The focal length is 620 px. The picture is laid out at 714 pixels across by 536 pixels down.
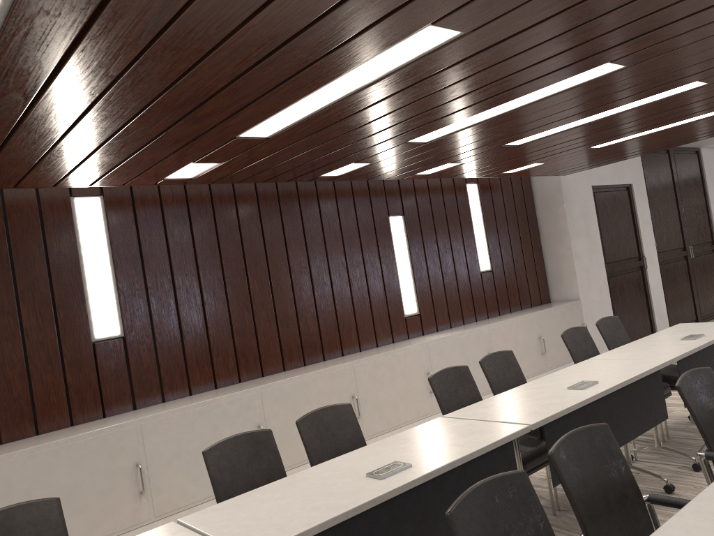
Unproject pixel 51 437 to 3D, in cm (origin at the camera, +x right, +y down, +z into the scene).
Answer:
(-197, 109, 399)

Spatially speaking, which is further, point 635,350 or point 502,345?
point 502,345

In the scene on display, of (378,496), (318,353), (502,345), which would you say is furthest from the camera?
(502,345)

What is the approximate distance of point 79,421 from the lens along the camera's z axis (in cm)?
431

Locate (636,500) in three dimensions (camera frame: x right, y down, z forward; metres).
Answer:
(0.99, 0.82, 2.19)

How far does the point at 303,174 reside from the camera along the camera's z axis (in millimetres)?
4841

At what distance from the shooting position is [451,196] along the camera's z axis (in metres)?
7.08

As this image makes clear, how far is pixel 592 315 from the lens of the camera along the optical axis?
7.92 m

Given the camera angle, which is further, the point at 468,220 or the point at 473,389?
the point at 468,220

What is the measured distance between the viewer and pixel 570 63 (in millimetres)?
3027

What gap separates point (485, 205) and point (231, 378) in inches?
153

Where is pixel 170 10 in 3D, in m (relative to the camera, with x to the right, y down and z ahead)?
(-0.56, -0.77, 1.84)

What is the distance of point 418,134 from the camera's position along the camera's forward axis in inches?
159

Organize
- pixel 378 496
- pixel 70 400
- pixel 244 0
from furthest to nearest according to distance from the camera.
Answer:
1. pixel 70 400
2. pixel 378 496
3. pixel 244 0

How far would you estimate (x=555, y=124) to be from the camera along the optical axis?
14.6ft

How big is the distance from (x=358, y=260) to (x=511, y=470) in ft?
11.4

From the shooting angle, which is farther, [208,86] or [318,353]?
[318,353]

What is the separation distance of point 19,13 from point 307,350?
164 inches

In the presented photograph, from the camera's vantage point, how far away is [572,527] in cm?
353

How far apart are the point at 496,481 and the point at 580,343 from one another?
3356 mm

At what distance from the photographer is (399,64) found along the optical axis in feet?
8.76

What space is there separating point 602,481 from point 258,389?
307cm

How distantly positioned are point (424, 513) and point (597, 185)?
7017 millimetres
